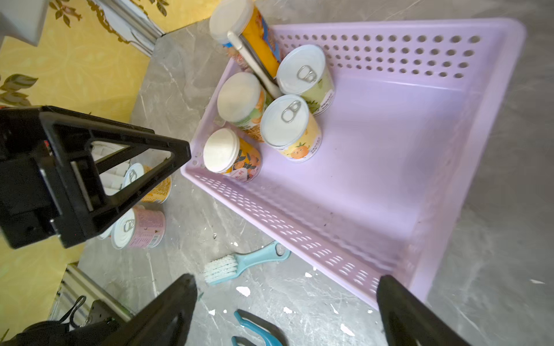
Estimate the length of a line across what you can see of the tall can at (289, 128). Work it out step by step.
Real size ≈ 9.5 cm
Edge pixels: (274, 101), (306, 159)
Size in pixels = √((306 − 274)² + (159 − 101)²) = 66 px
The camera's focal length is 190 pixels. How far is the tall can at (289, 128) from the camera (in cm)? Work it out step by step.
Distance = focal length × real size / size in pixels = 190 × 9.5 / 66 = 27.3 cm
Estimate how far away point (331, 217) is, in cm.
27.3
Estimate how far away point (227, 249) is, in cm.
34.0
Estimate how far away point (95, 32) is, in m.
0.58
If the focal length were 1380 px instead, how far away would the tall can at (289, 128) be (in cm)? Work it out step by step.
Distance = focal length × real size / size in pixels = 1380 × 9.5 / 66 = 198.6 cm
